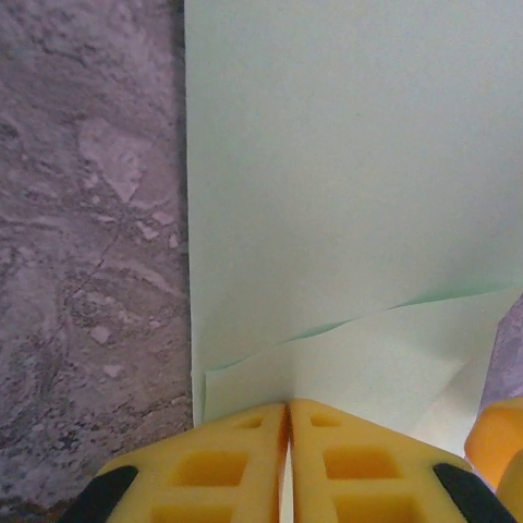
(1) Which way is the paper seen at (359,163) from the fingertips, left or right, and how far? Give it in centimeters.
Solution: right 1.4 centimeters
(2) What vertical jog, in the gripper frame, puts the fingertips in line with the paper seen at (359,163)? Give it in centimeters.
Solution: up 5.4 centimeters
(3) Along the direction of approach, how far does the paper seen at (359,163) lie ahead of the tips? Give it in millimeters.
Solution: 11 millimeters
